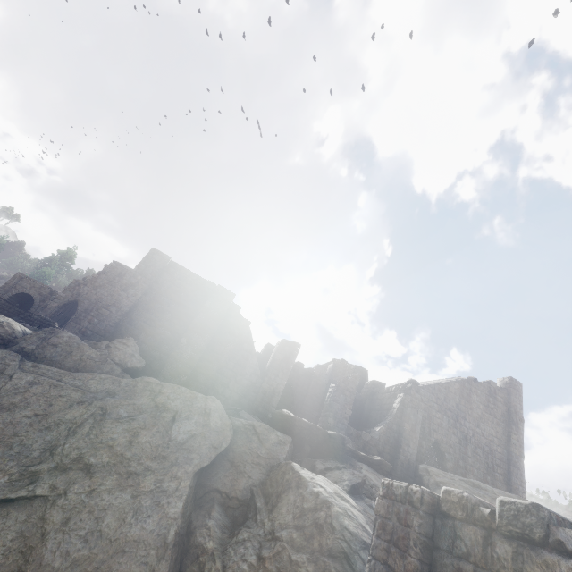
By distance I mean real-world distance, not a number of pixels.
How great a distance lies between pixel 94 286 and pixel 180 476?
28.8 m

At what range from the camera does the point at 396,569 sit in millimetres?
4855

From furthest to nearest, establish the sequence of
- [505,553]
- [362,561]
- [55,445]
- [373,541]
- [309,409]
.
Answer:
[309,409] > [55,445] > [362,561] > [373,541] > [505,553]

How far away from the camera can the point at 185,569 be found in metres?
7.73

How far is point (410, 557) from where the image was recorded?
4.72 m

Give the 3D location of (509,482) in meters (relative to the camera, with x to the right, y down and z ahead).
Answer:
(15.99, 14.01, 20.42)

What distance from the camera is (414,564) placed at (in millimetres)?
4641

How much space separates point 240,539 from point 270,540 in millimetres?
839

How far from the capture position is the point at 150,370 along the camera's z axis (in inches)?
607

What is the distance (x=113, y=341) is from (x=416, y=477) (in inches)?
728

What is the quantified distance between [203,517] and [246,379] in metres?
8.44

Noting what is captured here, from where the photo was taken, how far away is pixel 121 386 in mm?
11297

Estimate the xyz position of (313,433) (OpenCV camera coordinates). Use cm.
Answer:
(132, 710, 1380)

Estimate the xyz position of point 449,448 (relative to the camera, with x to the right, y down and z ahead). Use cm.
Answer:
(1145, 1139, 2008)

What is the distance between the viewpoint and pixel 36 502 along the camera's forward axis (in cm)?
776

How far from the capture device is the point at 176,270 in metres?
18.3

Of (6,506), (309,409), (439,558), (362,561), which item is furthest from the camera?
(309,409)

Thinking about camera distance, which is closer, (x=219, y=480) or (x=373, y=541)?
(x=373, y=541)

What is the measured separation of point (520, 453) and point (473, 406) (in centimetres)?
461

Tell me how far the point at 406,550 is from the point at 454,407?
2038 cm

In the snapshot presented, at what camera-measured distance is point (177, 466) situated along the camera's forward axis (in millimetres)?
9469

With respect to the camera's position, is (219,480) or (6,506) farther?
(219,480)

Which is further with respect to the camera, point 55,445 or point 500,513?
point 55,445
